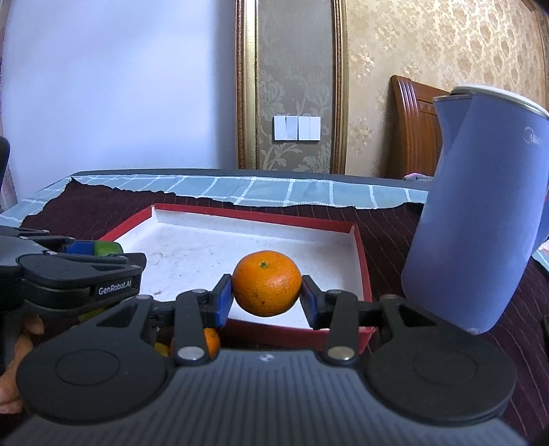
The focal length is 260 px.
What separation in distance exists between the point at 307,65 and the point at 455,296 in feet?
2.856

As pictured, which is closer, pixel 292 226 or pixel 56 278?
pixel 56 278

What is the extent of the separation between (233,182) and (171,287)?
36.8 cm

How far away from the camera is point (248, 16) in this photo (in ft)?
2.205

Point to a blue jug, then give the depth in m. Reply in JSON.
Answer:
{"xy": [480, 213], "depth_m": 0.157}

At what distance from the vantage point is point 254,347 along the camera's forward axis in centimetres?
19.7

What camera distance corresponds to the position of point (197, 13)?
72.5cm

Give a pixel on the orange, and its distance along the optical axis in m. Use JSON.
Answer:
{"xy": [267, 287], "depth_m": 0.119}

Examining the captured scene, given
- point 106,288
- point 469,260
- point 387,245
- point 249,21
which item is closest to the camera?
point 106,288

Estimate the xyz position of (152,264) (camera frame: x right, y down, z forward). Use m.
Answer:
(-0.146, 0.060, 0.301)

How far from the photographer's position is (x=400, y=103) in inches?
33.43

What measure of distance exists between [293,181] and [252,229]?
247 millimetres

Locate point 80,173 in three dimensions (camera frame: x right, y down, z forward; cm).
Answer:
(-71.5, -17.0, 78.0)

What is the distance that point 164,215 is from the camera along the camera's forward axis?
0.391 metres

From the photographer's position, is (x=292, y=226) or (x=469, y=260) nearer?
(x=469, y=260)

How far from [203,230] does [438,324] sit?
353 mm

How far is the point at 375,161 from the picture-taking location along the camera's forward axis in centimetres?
101.9

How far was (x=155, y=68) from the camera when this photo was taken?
2.644ft

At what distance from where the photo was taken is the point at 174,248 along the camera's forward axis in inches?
13.21
